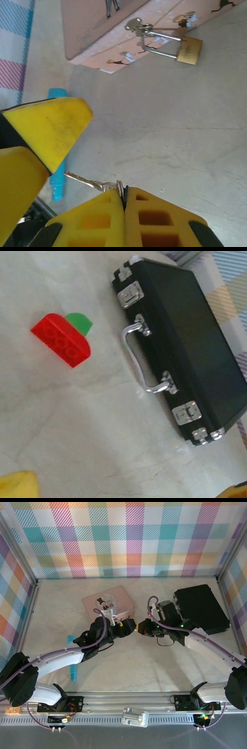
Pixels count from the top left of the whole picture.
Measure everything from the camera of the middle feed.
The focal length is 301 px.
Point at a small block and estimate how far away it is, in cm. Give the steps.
Location: (62, 339)
Opposite edges: (41, 319), (84, 360)
Apparent size = sqrt((84 - 41)**2 + (360 - 319)**2) = 59 px
True size ~ 6.3 cm
Distance = focal length * true size / apparent size = 301 * 6.3 / 59 = 32.1 cm
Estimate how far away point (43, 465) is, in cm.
27.5
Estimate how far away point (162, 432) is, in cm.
42.9
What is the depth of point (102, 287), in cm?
46.5
